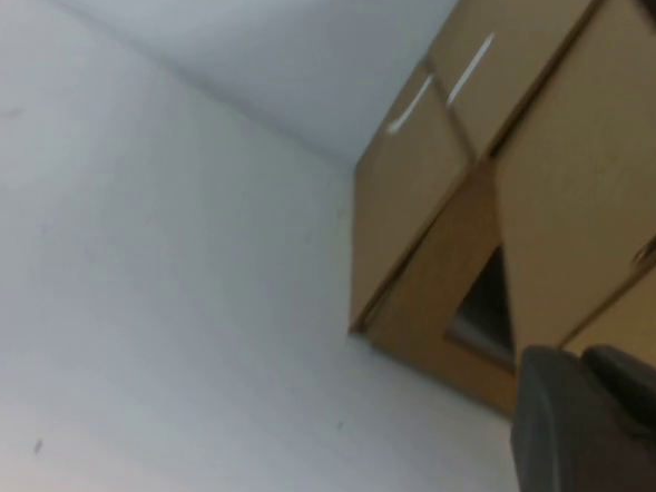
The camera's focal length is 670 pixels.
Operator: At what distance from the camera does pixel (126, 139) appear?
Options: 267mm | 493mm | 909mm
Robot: 493mm
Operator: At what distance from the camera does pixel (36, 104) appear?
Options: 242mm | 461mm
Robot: 461mm
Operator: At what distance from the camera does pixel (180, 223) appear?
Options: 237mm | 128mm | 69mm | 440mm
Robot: 440mm
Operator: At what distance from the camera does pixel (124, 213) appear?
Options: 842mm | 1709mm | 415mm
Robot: 415mm
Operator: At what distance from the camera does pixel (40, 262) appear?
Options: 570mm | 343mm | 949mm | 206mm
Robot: 343mm
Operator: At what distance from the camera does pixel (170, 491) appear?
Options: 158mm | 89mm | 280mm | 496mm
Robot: 280mm
